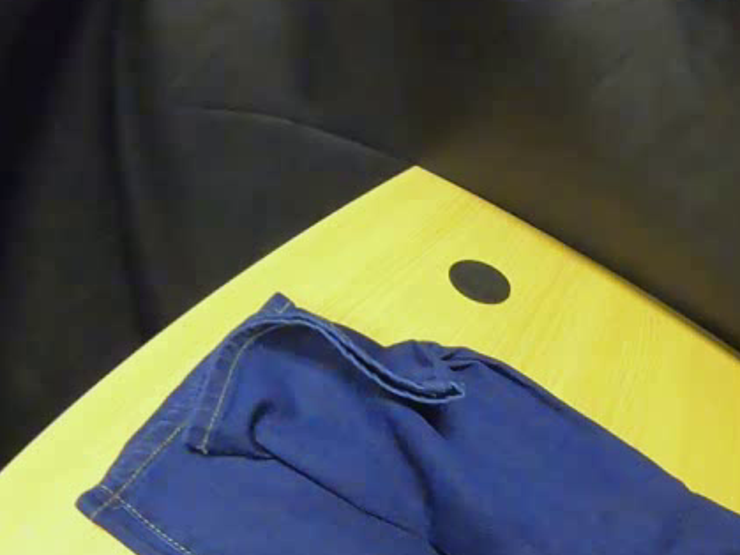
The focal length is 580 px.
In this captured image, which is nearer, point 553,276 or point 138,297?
point 553,276

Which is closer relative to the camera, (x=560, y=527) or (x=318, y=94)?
(x=560, y=527)

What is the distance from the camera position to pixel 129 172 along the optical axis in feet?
2.14

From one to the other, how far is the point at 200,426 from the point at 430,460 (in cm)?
12.2

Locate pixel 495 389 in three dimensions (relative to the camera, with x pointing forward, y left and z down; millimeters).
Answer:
(350, -80, 82)

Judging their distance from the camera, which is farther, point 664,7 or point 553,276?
point 553,276

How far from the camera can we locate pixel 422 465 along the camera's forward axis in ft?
0.90

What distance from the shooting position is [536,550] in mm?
237

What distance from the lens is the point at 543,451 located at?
322 mm

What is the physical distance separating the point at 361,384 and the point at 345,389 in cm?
1.2

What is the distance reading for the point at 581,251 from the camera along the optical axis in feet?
1.75

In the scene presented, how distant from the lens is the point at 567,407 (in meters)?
0.35

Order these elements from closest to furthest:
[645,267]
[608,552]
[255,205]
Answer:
[608,552] → [645,267] → [255,205]

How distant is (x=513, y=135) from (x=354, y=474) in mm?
370

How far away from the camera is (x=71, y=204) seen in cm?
61.6

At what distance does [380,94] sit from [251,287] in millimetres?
276

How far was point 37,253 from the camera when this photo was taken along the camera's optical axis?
23.95 inches

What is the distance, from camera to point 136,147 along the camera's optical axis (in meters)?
0.63

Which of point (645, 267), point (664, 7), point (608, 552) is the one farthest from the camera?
point (645, 267)

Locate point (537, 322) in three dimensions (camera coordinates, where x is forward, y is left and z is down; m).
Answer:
(0.437, -0.134, 0.040)

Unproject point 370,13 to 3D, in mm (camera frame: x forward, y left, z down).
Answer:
(493, 17, -290)

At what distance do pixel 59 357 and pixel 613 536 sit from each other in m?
0.71

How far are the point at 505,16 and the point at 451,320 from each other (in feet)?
0.97
